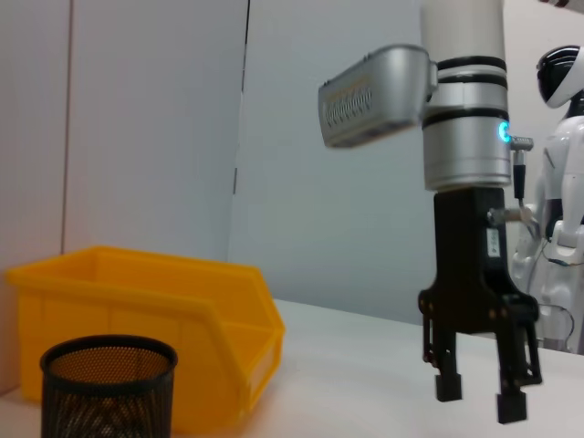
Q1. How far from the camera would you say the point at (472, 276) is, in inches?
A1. It's 14.8 inches away.

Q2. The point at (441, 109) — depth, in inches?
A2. I'd estimate 15.0 inches.

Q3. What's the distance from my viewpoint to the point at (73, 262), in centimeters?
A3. Roughly 55.1 centimeters.

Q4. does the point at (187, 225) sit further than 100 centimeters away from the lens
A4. no

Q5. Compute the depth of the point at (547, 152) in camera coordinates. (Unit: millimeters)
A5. It's about 1849 millimeters away.

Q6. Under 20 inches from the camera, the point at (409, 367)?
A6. no

